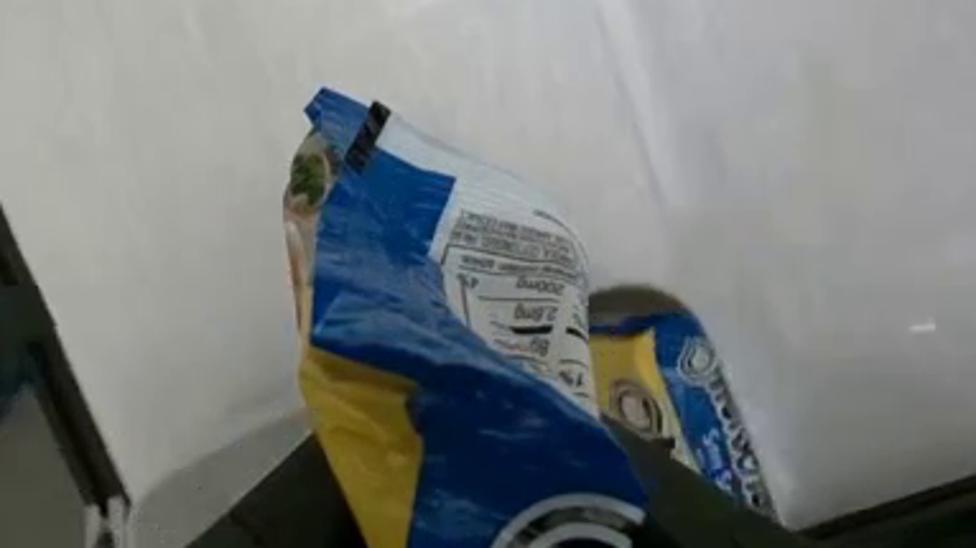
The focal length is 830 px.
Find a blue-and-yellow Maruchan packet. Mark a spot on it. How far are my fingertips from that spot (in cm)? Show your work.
Where the fingertips would meet: pixel (449, 439), depth ≈ 10.9 cm
Blue-and-yellow Maruchan packet: pixel (480, 465), depth ≈ 7.4 cm
Ahead = object depth − fingertip depth = 7.4 − 10.9 = -3.5 cm
Right of the fingertips ≈ -0.1 cm
Down from the fingertips ≈ -0.4 cm
Total distance = √(ahead² + right² + down²) = √((-3.5)² + (-0.1)² + (-0.4)²) = 3.5 cm
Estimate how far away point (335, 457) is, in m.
0.077
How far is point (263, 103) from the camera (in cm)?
32.4
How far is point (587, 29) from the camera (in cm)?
31.1
